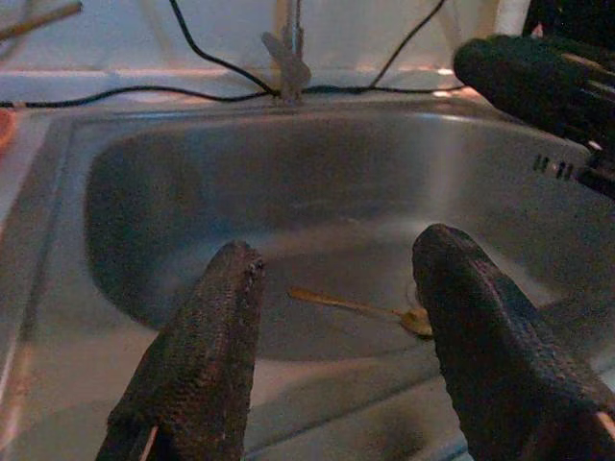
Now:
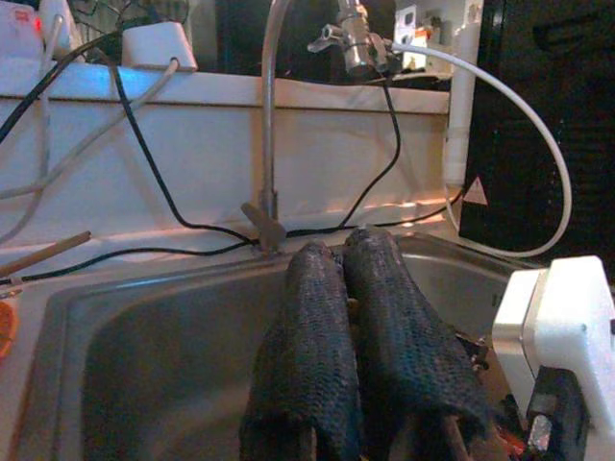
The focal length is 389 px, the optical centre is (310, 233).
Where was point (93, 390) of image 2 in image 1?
[97, 197]
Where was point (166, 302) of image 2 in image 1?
[178, 137]
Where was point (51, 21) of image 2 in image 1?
out of view
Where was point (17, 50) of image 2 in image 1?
out of view
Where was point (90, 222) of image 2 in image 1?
[94, 50]
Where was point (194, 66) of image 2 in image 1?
out of view
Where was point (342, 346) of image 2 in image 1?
on the gripper
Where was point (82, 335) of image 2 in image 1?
[85, 150]
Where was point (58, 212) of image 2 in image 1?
[56, 31]
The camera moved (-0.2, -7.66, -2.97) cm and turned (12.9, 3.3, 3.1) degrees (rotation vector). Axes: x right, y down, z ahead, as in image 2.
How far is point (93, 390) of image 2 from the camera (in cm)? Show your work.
Same point in image 1: (97, 197)
Lens distortion: small
Corrected for the turn = (97, 197) rotated by (-12.9, -3.3, -3.1) degrees = (66, 298)
Disparity in y = 298 - 390 = -92 px
Pixels from centre = 298 - 233 = 65 px
Depth = (focal length · move down - pixels from centre · move ahead) / disparity = (389 · (-7.66) - 65 · (-2.97)) / (-92) = (-2979.74 - (-193.05)) / (-92) = -2786.69 / (-92) = 30.3 cm
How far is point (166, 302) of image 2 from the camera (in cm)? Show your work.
Same point in image 1: (178, 137)
Lens distortion: small
Corrected for the turn = (178, 137) rotated by (-12.9, -3.3, -3.1) degrees = (154, 233)
Disparity in y = 233 - 302 = -69 px
Pixels from centre = 233 - 233 = 0 px
Depth = (focal length · move down - pixels from centre · move ahead) / disparity = (389 · (-7.66) - 0 · (-2.97)) / (-69) = (-2979.74 - 0) / (-69) = -2979.74 / (-69) = 43.2 cm
